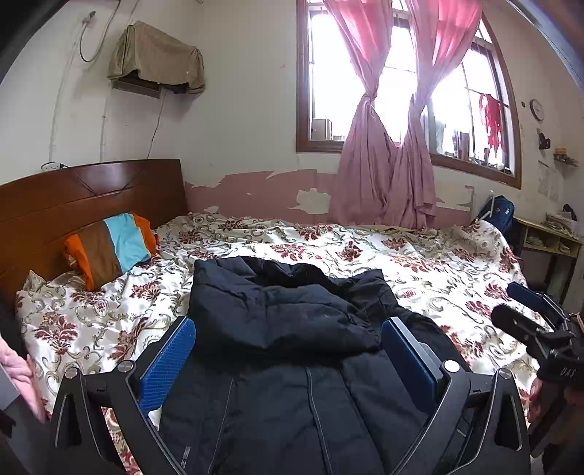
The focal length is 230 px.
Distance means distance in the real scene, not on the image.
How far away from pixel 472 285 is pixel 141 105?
197.5 centimetres

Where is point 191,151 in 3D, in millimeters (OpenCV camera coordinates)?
(-709, -755, 1411)

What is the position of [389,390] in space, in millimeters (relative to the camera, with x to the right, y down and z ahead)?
(138, 186, 244)

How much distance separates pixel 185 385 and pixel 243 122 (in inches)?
58.14

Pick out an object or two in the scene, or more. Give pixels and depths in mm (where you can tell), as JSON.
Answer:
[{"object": "floral bedspread", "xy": [420, 256]}, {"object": "dark jacket", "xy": [292, 314], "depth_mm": 369}]

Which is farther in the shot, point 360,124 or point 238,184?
point 238,184

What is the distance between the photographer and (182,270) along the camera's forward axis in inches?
31.31

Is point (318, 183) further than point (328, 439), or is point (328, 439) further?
point (318, 183)

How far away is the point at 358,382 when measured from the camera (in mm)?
280

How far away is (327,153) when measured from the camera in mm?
1252

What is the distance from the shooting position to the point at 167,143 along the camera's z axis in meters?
1.264

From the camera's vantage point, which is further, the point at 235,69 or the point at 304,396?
the point at 235,69

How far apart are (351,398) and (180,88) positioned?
73.26 inches

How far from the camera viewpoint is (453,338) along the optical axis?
340 millimetres

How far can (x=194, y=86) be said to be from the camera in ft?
3.822

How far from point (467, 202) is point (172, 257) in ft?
5.732

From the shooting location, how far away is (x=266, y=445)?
0.189 m

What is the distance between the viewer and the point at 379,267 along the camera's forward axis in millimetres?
667
